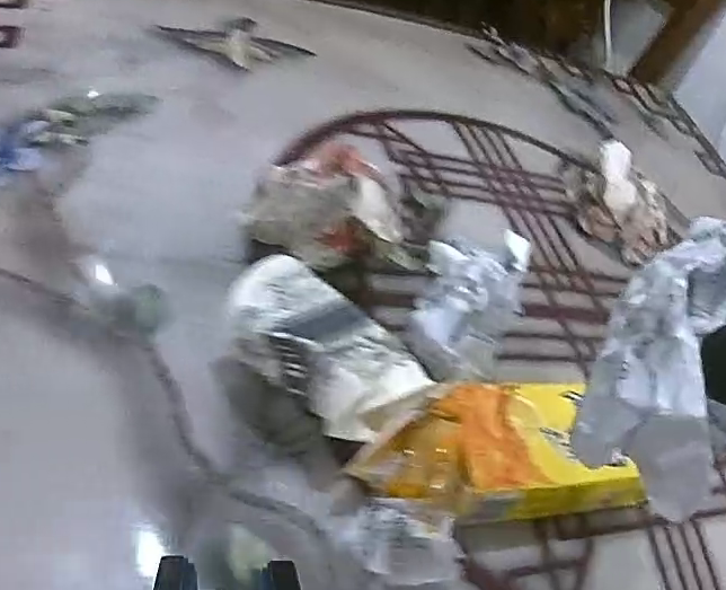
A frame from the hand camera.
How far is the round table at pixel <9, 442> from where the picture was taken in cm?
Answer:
25.5
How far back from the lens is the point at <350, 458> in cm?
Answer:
31.1
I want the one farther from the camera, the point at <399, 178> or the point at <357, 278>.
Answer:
point at <399, 178>
